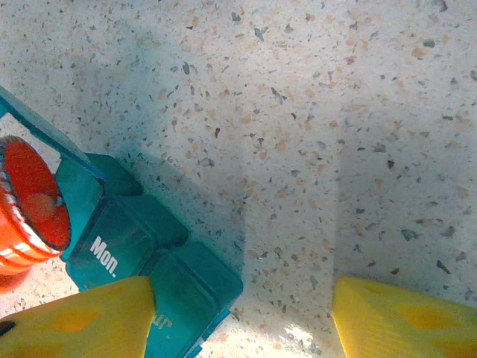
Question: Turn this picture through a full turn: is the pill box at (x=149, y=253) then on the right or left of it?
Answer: left

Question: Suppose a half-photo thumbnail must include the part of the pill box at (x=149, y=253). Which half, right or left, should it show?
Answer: left

